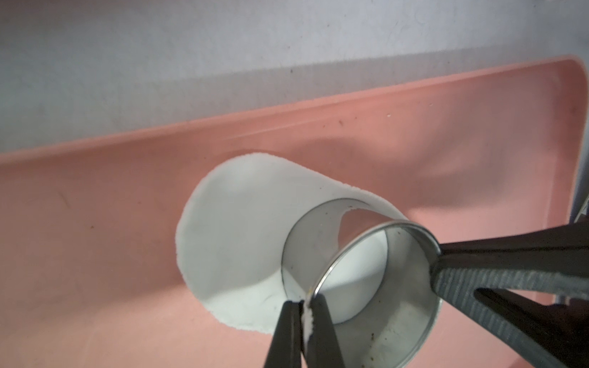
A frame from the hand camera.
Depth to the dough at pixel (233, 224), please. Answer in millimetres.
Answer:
101
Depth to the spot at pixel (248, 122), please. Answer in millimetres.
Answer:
93
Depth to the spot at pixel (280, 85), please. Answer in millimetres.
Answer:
94
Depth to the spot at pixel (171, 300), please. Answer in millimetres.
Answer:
99
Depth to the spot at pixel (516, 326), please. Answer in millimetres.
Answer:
94
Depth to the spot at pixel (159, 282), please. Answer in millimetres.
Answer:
96
